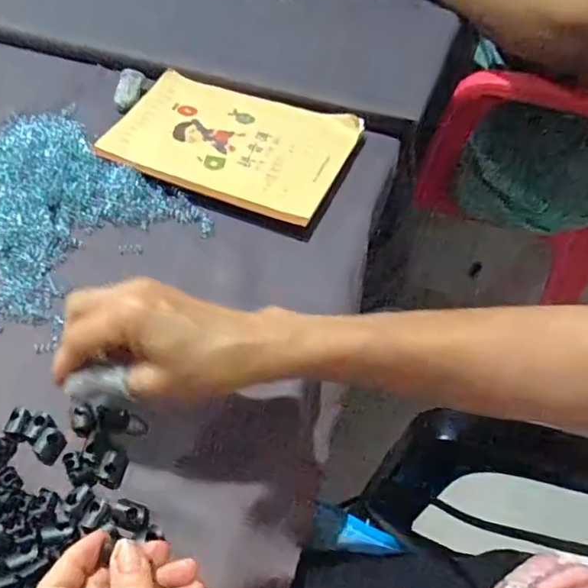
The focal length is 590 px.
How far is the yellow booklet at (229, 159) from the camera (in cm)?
52.9
